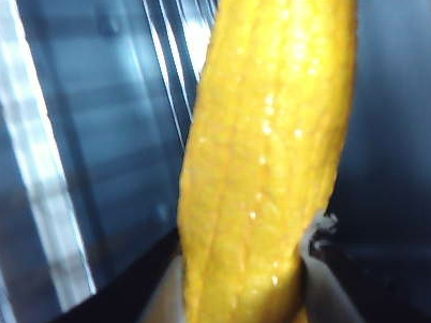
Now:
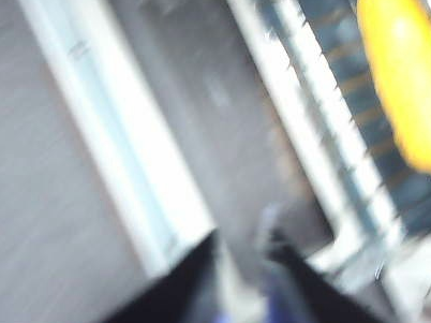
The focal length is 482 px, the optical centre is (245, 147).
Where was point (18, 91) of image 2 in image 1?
out of view
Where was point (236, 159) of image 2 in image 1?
out of view
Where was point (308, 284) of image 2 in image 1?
on the gripper
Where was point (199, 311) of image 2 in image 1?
on the gripper
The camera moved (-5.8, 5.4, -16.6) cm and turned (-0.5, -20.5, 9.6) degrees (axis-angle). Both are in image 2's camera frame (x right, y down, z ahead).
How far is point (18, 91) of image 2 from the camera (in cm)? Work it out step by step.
Same point in image 1: out of view, so can't triangulate
Depth by eye ≈ 28.5 cm
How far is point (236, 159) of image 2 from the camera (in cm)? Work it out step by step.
Same point in image 1: out of view, so can't triangulate
Depth by eye ≈ 35.1 cm
